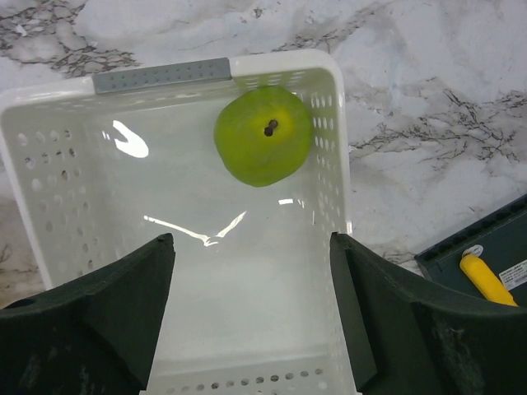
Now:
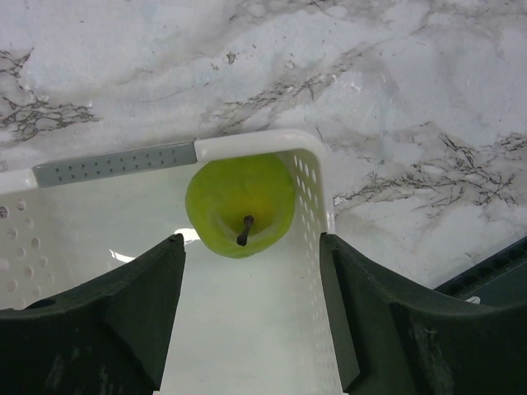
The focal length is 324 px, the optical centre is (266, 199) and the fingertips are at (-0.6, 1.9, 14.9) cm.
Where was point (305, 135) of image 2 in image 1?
[325, 55]
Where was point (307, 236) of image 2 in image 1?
[321, 175]
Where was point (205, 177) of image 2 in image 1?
[233, 107]
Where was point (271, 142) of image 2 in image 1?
[295, 60]
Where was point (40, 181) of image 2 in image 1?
[97, 87]
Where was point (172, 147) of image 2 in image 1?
[210, 61]
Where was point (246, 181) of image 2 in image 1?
[271, 102]
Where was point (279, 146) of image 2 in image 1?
[302, 63]
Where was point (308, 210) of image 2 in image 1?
[323, 143]
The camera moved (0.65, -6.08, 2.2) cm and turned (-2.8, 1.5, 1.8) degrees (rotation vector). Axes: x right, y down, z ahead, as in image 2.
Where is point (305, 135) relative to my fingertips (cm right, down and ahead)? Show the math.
Same point in image 1: (325, 55)
Lens distortion: small
Corrected for the turn = (325, 55) rotated by (2.8, -1.5, -1.8) degrees = (313, 35)
Parallax in y = 35 − 135 = -100 px
Pixels from centre = 35 − 199 = -164 px
Depth = (focal length × move down − pixels from centre × move ahead) / parallax = (324 × (-6.08) − (-164) × 2.2) / (-100) = (-1969.92 − (-360.8)) / (-100) = -1609.12 / (-100) = 16.1 cm
Right of the camera = (x − centre x) × depth / focal length = (305 − 266) × 16.1 / 324 = 1.9 cm
Down from the camera = (y − centre y) × depth / focal length = (135 − 199) × 16.1 / 324 = -3.2 cm
Offset = (right, down, depth) − fingertips = (1.9, -3.2, 16.1) − (-0.6, 1.9, 14.9) = (2.5, -5.1, 1.2) cm
Between the fingers? no
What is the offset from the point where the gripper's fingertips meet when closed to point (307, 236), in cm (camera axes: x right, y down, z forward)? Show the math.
Same point in image 1: (321, 175)
Lens distortion: small
Corrected for the turn = (321, 175) rotated by (2.8, -1.5, -1.8) degrees = (312, 158)
Parallax in y = 158 − 236 = -78 px
Pixels from centre = 158 − 199 = -41 px
Depth = (focal length × move down − pixels from centre × move ahead) / parallax = (324 × (-6.08) − (-41) × 2.2) / (-78) = (-1969.92 − (-90.2)) / (-78) = -1879.72 / (-78) = 24.1 cm
Right of the camera = (x − centre x) × depth / focal length = (307 − 266) × 24.1 / 324 = 3.0 cm
Down from the camera = (y − centre y) × depth / focal length = (236 − 199) × 24.1 / 324 = 2.8 cm
Offset = (right, down, depth) − fingertips = (3.0, 2.8, 24.1) − (-0.6, 1.9, 14.9) = (3.6, 0.9, 9.2) cm
Between the fingers? no
